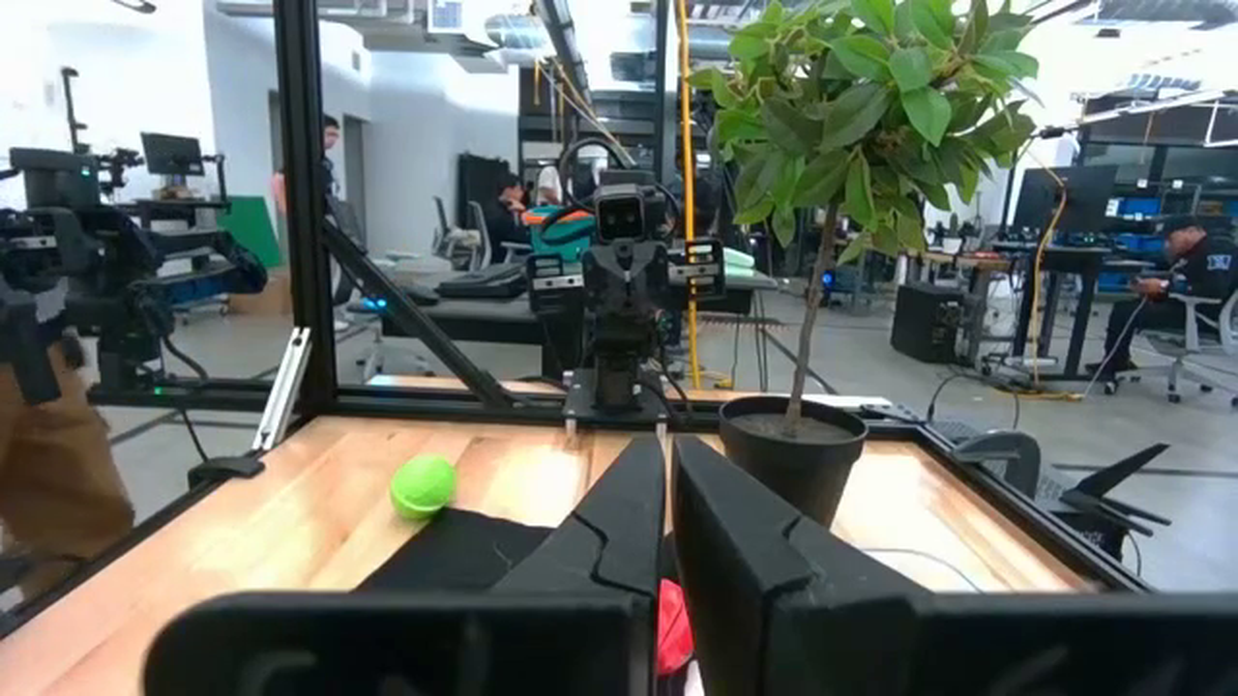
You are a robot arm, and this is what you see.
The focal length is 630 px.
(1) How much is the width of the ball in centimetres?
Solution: Around 4.9cm.
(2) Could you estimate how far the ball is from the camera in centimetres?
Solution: Around 51.4cm.
